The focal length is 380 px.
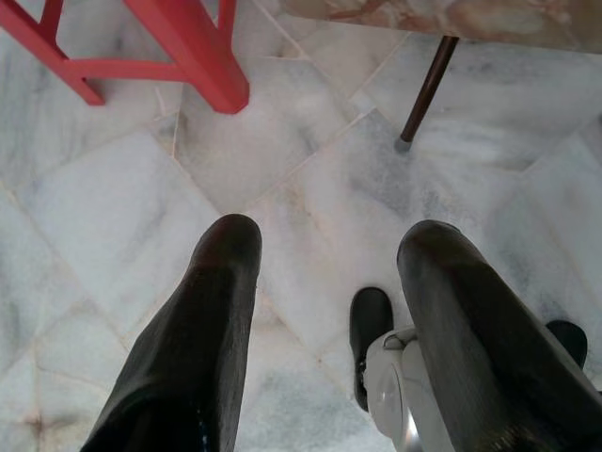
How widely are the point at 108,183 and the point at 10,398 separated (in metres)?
0.441

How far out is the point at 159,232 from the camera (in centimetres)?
70.5

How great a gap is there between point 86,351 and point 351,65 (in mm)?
720

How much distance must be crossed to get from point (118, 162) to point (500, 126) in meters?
0.706

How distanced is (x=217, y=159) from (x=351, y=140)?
0.248 metres

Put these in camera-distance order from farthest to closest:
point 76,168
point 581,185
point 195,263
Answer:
point 76,168
point 581,185
point 195,263

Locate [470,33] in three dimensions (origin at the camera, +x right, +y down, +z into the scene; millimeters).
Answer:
(182, -212, 414)

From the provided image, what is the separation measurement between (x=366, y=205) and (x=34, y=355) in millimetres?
680

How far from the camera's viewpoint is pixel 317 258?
2.187ft

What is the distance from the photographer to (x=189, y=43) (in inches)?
20.94

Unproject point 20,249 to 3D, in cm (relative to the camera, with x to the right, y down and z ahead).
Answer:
(-56.1, 4.4, 74.1)

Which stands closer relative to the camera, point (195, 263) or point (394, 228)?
point (195, 263)

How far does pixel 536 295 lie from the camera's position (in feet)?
2.048

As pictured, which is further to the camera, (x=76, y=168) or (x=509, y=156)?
(x=76, y=168)

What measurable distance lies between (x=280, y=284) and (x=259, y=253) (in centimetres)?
57.4

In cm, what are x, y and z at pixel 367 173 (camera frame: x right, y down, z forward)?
(11.0, -9.3, 67.3)

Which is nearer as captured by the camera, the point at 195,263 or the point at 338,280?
the point at 195,263

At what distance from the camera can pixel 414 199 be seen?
0.660m

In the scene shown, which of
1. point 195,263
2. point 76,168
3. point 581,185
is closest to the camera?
point 195,263

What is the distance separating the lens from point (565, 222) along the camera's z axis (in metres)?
0.631

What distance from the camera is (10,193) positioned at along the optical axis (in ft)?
2.489

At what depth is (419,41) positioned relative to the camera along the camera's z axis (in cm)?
68.6

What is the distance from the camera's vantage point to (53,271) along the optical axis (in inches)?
28.55
